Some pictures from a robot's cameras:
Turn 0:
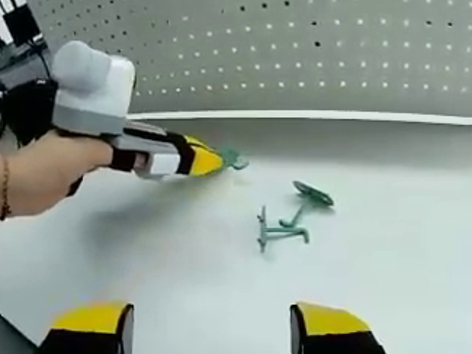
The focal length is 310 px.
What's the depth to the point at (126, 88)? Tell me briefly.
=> The point at (126, 88) sits about 9.4 inches away.
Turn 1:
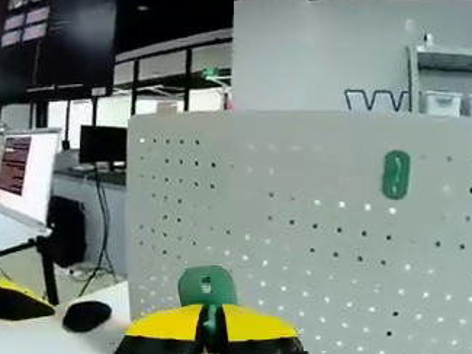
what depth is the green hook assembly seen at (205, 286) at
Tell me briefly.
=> 5.1 inches, roughly.
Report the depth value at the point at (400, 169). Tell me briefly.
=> 10.0 inches from the camera.
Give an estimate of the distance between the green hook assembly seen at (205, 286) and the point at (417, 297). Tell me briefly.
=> I'd say 9.4 inches.
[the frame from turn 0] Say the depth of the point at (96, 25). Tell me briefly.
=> It's 15.0 inches away.
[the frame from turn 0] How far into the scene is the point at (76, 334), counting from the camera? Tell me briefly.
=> The point at (76, 334) sits about 2.9 inches away.
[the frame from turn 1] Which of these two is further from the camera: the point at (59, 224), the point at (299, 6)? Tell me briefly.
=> The point at (299, 6) lies farther out.
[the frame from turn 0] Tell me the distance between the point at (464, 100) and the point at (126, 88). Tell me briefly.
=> Approximately 14.6 inches.
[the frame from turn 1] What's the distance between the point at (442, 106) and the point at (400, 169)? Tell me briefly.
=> That's roughly 77.0 inches.
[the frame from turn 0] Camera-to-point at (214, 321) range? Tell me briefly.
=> About 9.0 inches.
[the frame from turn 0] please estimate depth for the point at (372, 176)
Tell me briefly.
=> It's 11.6 inches away.
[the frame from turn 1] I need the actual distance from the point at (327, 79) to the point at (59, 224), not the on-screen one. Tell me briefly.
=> approx 106.3 inches
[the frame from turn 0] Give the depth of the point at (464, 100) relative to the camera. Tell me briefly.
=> About 11.3 inches.
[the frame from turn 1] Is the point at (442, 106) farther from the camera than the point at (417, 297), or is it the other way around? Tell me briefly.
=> Looks like the point at (442, 106).
